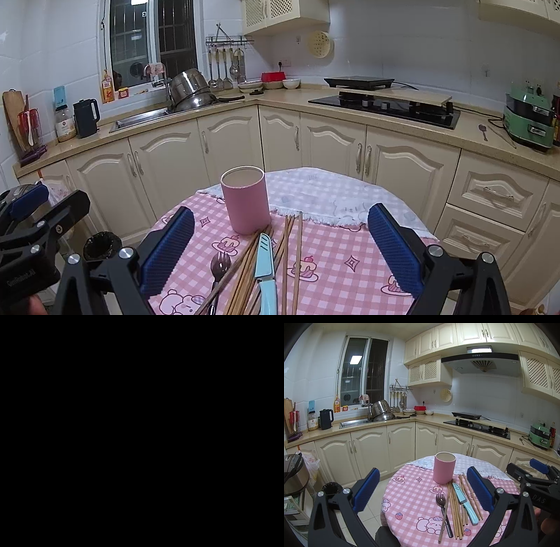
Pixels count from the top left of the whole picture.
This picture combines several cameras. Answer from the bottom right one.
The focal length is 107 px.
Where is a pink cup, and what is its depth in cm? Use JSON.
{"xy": [444, 469], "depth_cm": 37.0}
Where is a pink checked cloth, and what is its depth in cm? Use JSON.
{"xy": [411, 497], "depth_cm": 32.5}
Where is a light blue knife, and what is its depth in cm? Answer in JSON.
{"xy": [464, 503], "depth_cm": 28.1}
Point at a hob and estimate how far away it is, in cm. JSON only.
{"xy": [477, 426], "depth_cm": 103.3}
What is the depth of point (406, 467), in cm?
49.6
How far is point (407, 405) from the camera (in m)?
1.957
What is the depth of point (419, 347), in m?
1.247
